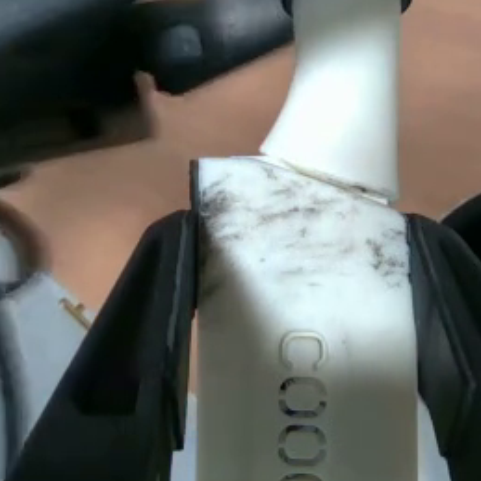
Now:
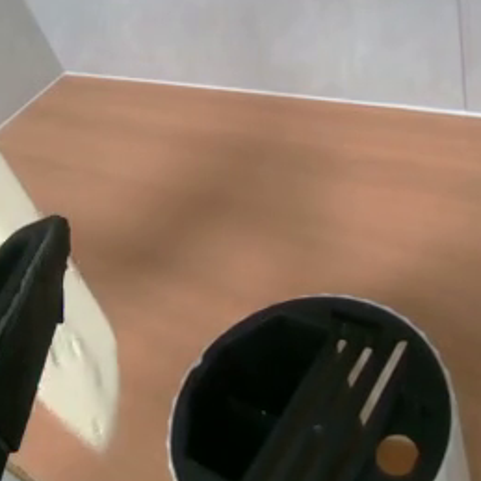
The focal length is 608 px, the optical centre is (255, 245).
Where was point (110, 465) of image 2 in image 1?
hidden
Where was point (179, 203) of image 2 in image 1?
hidden
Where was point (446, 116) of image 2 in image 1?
out of view
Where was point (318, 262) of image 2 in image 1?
out of view
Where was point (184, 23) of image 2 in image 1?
out of view
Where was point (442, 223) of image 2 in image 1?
out of view
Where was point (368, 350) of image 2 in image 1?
out of view
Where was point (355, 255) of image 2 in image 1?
out of view
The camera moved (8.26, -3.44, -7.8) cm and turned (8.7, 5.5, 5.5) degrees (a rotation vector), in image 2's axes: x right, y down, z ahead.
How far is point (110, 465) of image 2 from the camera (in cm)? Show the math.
Same point in image 1: hidden, so can't triangulate
Depth by eye ≈ 56.8 cm
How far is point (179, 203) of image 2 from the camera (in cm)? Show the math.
Same point in image 1: hidden, so can't triangulate
Depth by eye ≈ 83.5 cm
